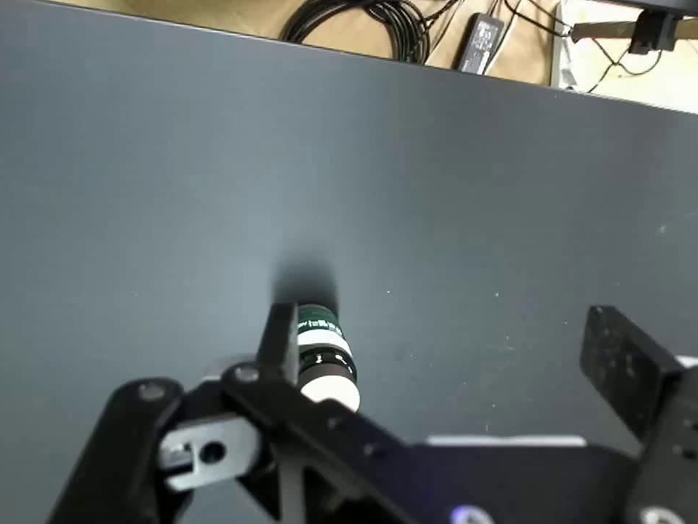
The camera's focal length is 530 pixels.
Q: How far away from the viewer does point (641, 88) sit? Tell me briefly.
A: About 1.518 metres.
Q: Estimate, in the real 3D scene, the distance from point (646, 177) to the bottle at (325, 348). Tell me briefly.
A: Somewhere around 0.370 metres.
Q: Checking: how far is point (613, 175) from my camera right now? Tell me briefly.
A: Around 0.534 metres.
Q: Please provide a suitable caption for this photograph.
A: A black robotic gripper is positioned over a dark grey surface, with a small container beside one of its fingers.
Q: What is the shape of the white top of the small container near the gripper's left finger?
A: The white top is round.
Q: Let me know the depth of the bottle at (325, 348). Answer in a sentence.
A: It's 0.452 metres away.
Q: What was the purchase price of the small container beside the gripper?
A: The photograph cannot show its price.
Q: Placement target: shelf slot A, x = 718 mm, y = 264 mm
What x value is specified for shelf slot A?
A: The x value specified for shelf slot A is 718 mm.
